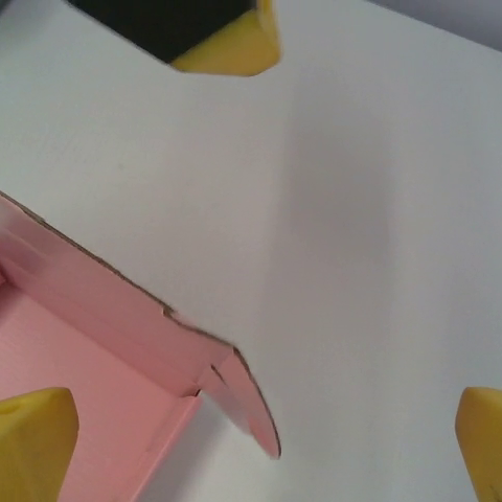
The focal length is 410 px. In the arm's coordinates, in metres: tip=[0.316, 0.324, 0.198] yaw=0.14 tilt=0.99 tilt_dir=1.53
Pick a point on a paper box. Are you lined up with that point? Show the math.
Paper box: pixel (46, 345)
Going straight down, the gripper lands at: (195, 451)
Error right in the image ≈ -0.098 m
Error up in the image ≈ 0.059 m
Image right, in the arm's axes = (cos(yaw), sin(yaw)) = (cos(0.14), sin(0.14)) = (0.990, 0.140)
Image up, in the arm's axes = (-sin(yaw), cos(yaw)) = (-0.140, 0.990)
Move = error right × image right + error up × image up = -0.098 × (0.990, 0.140) + 0.059 × (-0.140, 0.990) = (-0.105, 0.045) m
Target = tip + move = (0.316, 0.324) + (-0.105, 0.045) = (0.211, 0.369) m
Distance to move = √((-0.105)² + 0.045²) = 0.114 m
Lined up (within 0.02 m)? 0.114 ≥ 0.02, so no
